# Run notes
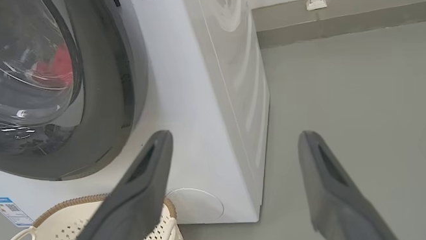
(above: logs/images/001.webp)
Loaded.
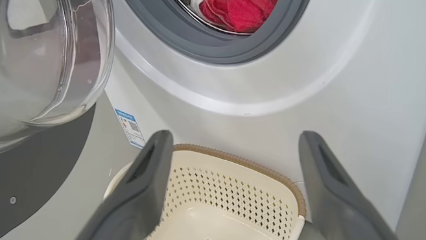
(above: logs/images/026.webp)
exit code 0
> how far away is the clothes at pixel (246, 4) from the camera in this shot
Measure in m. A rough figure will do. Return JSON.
{"answer_m": 0.44}
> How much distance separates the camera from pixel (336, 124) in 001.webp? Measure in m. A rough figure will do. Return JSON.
{"answer_m": 0.73}
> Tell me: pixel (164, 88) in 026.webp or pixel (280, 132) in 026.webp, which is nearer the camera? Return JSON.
{"answer": "pixel (280, 132) in 026.webp"}
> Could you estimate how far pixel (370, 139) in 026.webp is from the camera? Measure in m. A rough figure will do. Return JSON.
{"answer_m": 0.36}
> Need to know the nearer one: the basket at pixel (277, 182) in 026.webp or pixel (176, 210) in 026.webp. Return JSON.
{"answer": "basket at pixel (277, 182) in 026.webp"}
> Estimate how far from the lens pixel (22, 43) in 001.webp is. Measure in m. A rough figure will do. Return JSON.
{"answer_m": 0.53}
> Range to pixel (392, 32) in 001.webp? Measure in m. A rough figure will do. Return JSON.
{"answer_m": 0.94}
